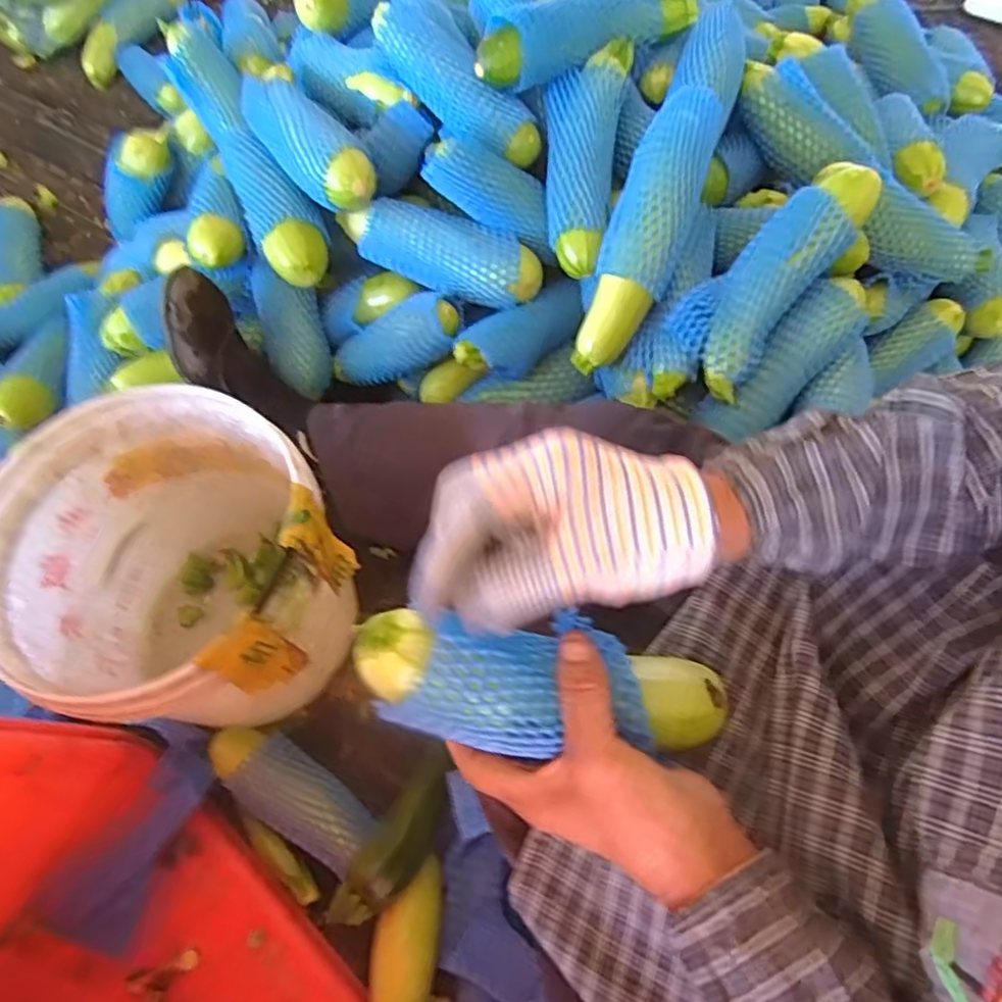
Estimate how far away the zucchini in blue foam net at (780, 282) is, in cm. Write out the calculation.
Edges: (869, 167), (704, 383)
True size: about 23.4 cm
Apparent size = sqrt((869 - 704)^2 + (383 - 167)^2) = 272 px
Focal length: about 690 px
Depth = focal length * true size / apparent size = 690 * 23.4 / 272 = 59.4 cm
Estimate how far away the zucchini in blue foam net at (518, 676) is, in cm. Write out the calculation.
Edges: (363, 683), (725, 688)
True size: about 19.1 cm
Apparent size = sqrt((725 - 363)^2 + (688 - 683)^2) = 362 px
Depth = focal length * true size / apparent size = 690 * 19.1 / 362 = 36.4 cm
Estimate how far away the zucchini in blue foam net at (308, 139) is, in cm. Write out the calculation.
Edges: (243, 78), (368, 203)
True size: about 18.1 cm
Apparent size = sqrt((368 - 243)^2 + (203 - 78)^2) = 177 px
Depth = focal length * true size / apparent size = 690 * 18.1 / 177 = 70.6 cm
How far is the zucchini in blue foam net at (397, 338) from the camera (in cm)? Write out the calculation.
Edges: (338, 379), (456, 309)
True size: about 14.5 cm
Apparent size = sqrt((456 - 338)^2 + (379 - 309)^2) = 137 px
Depth = focal length * true size / apparent size = 690 * 14.5 / 137 = 73.0 cm
